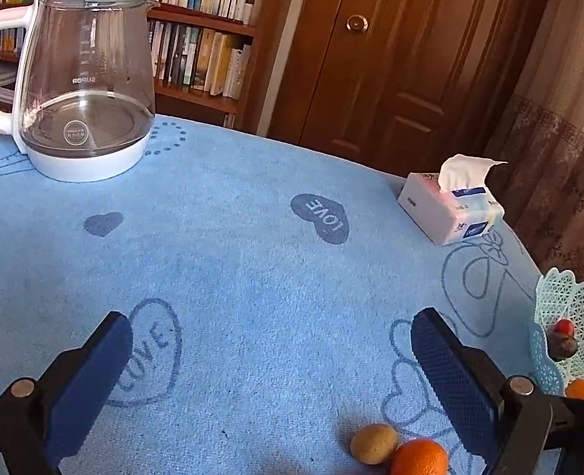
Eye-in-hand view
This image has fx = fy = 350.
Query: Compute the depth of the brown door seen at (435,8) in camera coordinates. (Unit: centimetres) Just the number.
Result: 93.4
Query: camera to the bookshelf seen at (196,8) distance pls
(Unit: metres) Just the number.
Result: 0.932
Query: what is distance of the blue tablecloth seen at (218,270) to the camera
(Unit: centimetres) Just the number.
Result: 26.2
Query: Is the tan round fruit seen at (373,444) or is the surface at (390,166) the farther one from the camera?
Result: surface at (390,166)
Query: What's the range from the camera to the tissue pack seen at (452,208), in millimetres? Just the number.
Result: 366
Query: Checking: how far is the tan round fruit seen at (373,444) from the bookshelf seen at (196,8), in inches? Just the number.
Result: 47.2
